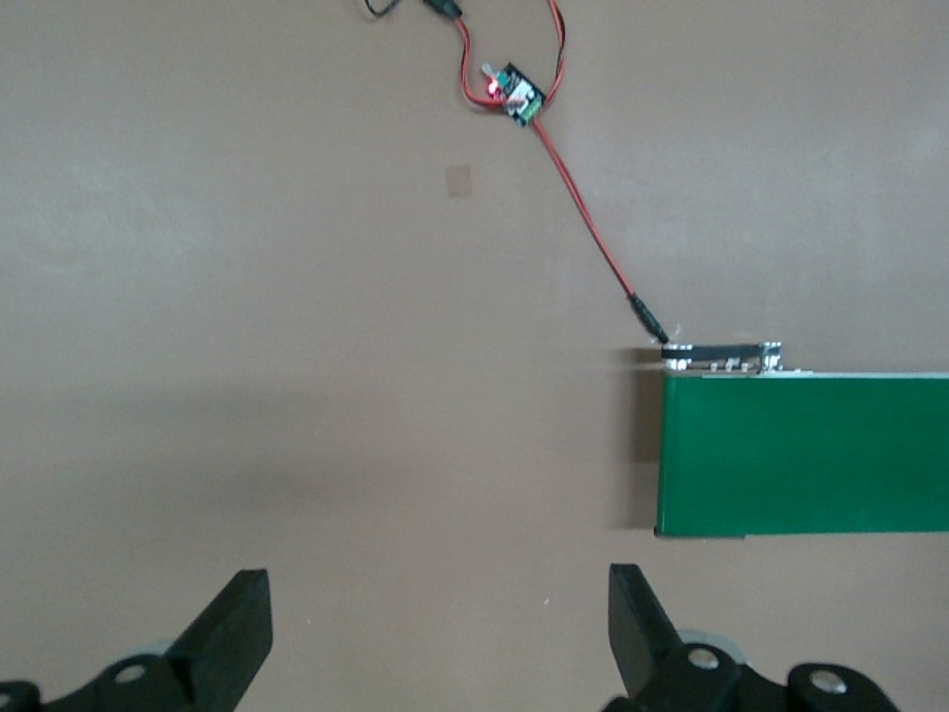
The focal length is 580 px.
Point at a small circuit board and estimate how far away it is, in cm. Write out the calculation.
Position in the image: (512, 88)
Edge pixels: (488, 66), (536, 114)
Size in the image = √((536 - 488)² + (114 - 66)²) = 68 px
Real size ≈ 6.5 cm
Distance = focal length × real size / size in the image = 580 × 6.5 / 68 = 55.4 cm
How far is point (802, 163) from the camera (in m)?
0.556
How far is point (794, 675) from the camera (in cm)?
10.1
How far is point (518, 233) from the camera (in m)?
0.557
